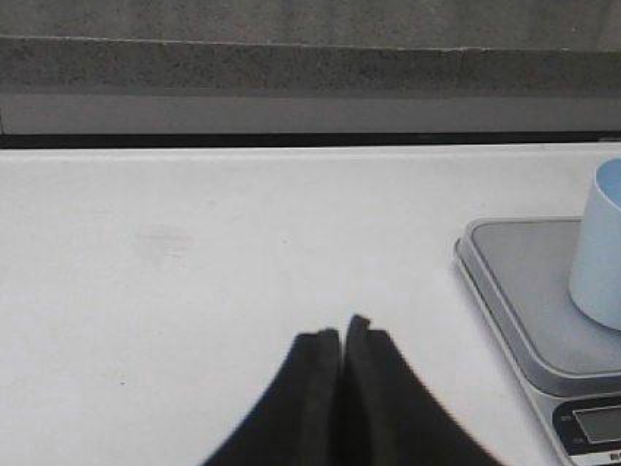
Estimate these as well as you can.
Please report the distance between the lens and point (252, 335). I need it in millimetres. -> 446
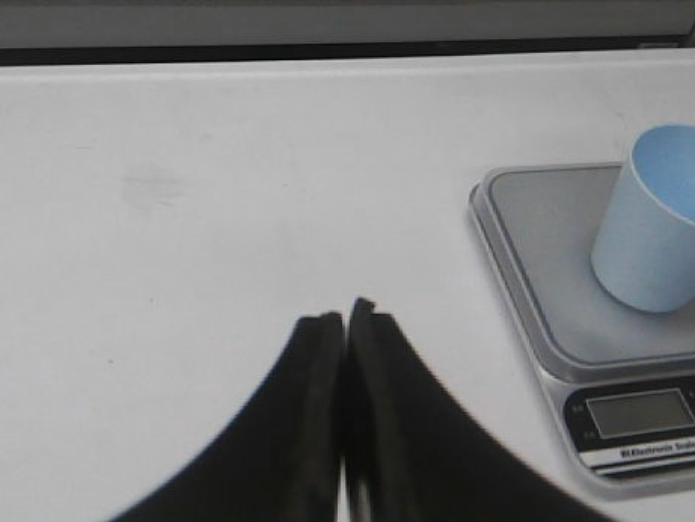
Please report the distance between the lens and point (498, 293). I need it in millimetres. -> 457
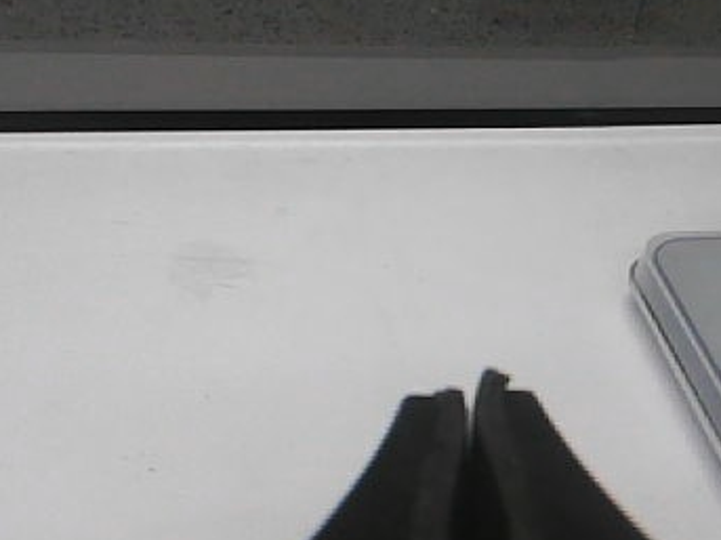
Please report the distance between the lens and point (537, 318). I need it in millimetres. -> 496
